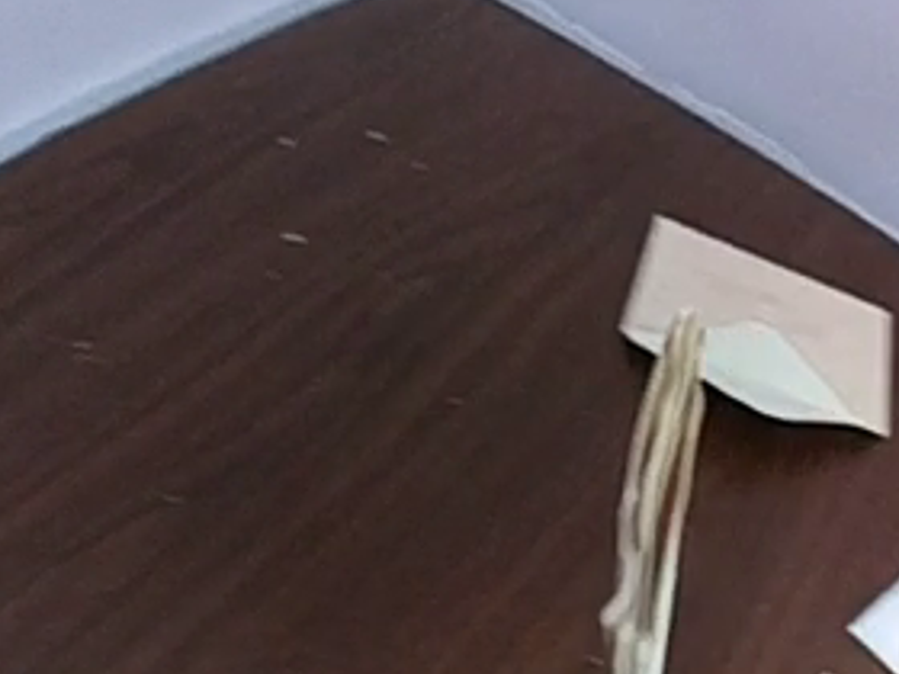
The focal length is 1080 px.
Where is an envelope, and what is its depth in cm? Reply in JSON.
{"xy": [804, 351], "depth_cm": 63.7}
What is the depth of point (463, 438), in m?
0.516
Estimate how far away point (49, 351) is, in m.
0.468
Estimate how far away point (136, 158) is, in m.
0.571
